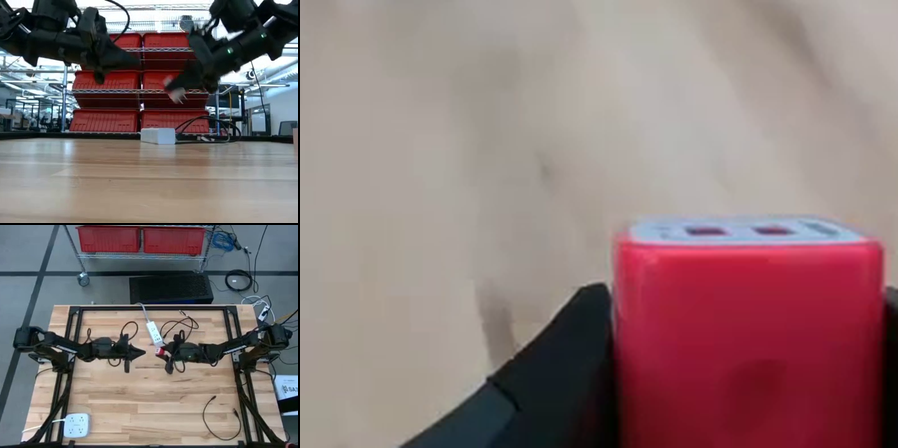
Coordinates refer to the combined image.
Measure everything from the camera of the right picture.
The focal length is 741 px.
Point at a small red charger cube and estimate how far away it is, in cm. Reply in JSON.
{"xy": [748, 374], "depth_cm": 8.2}
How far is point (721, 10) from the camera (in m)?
0.39
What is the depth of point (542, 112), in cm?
34.2
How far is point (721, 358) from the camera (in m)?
0.08
